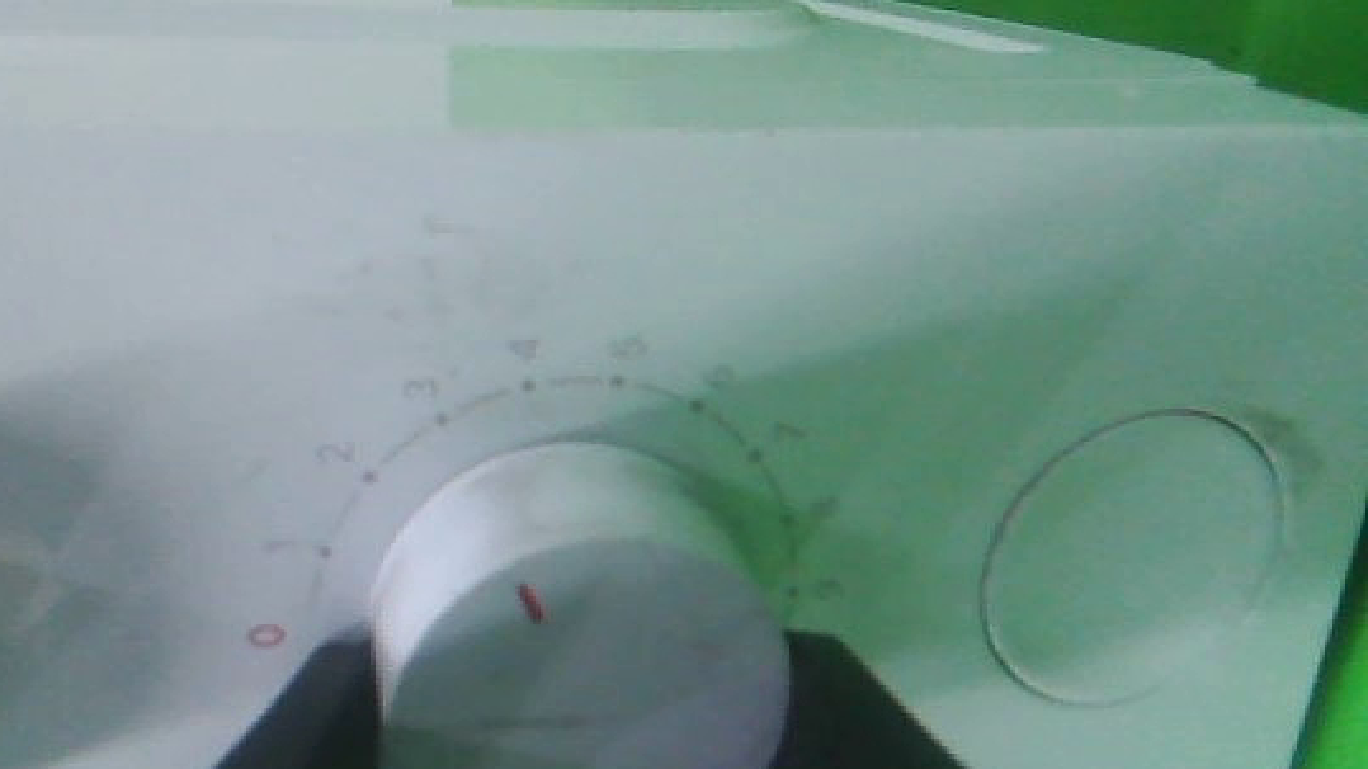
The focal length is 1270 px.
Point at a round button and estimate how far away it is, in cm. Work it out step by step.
Position in the image: (1135, 557)
Opposite edges: (996, 656), (1264, 452)
Size in the image = sqrt((1264 - 996)^2 + (656 - 452)^2) = 337 px
Real size ≈ 3.5 cm
Distance from the camera = focal length * real size / size in the image = 1270 * 3.5 / 337 = 13.2 cm
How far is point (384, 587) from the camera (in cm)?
11.5
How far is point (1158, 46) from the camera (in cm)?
19.1
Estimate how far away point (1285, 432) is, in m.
0.13
